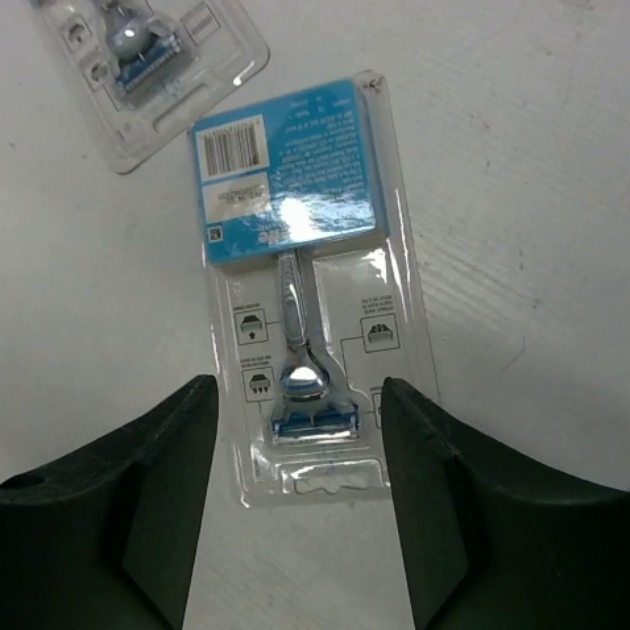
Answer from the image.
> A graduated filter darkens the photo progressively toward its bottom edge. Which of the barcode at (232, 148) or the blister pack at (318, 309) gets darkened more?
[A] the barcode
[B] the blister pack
B
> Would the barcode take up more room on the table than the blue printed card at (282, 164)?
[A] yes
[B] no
B
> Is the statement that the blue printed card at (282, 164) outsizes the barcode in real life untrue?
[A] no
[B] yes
A
